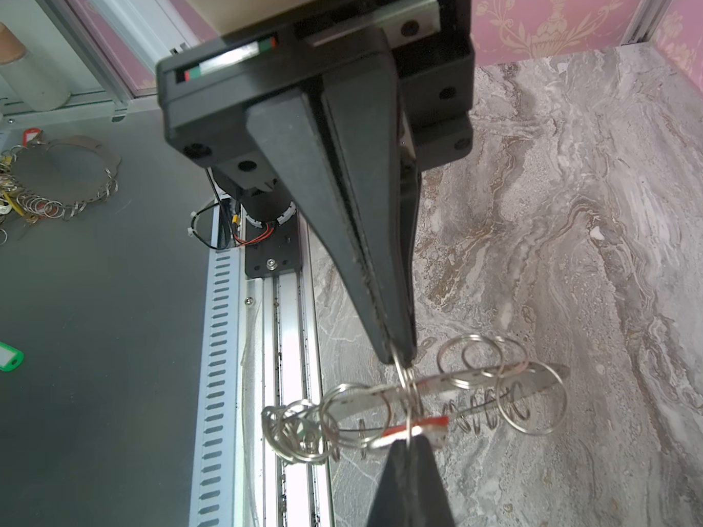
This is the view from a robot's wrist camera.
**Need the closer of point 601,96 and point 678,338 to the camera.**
point 678,338

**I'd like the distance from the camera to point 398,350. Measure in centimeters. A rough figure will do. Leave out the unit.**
10

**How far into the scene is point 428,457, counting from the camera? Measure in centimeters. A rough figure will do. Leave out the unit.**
8

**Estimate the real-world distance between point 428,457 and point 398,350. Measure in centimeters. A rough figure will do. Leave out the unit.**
3

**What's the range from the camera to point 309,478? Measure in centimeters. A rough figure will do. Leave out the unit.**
35

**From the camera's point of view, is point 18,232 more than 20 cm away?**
Yes

